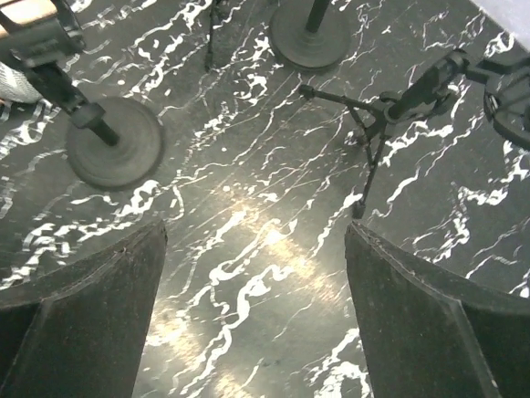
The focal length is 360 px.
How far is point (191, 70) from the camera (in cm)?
45.8
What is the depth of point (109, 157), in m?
0.429
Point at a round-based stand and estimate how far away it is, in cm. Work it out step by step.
Location: (120, 165)
Opposite edges: (79, 176), (152, 113)
Span in pixels = sqrt((152 - 79)^2 + (176 - 113)^2) = 96 px
Real span ≈ 11.5 cm
Distance = focal length * real span / span in pixels = 360 * 11.5 / 96 = 43.1 cm
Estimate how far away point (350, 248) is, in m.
0.138
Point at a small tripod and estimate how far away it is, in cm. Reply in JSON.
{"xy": [519, 100], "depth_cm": 22.1}
